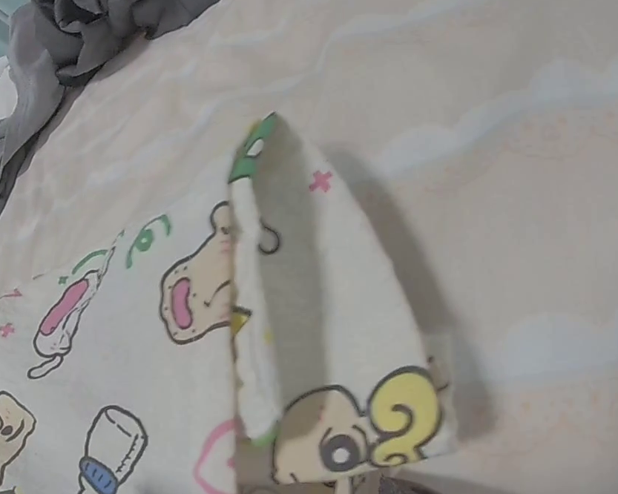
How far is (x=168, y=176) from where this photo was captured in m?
0.211

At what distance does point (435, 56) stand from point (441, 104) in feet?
0.092

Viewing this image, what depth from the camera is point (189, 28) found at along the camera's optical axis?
1.091 ft

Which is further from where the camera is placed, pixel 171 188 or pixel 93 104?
pixel 93 104

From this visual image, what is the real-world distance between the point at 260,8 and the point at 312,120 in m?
0.151

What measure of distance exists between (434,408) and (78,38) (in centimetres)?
48.4

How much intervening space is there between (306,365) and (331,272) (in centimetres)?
2.5

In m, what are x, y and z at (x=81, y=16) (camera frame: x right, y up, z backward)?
(-0.225, 0.262, -0.341)

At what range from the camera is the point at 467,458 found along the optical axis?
0.089 m

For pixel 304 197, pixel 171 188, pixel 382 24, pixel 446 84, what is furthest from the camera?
pixel 171 188

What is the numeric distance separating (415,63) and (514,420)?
13.4 cm

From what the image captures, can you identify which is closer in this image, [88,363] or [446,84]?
[88,363]

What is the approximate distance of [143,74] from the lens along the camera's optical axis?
0.342 metres

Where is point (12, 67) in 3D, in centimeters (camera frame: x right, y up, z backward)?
(-38.6, 27.2, -41.0)

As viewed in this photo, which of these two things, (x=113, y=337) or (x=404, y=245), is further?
(x=404, y=245)

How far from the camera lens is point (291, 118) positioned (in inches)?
7.02

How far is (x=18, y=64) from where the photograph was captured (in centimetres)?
40.0

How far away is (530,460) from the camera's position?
8.2cm

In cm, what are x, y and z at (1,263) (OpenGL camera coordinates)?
(-31.9, -0.9, -32.0)

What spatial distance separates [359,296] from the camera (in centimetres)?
9.6

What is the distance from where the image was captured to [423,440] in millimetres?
74

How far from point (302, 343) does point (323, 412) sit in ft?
0.055

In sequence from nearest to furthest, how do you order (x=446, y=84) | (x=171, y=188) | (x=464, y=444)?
(x=464, y=444) < (x=446, y=84) < (x=171, y=188)
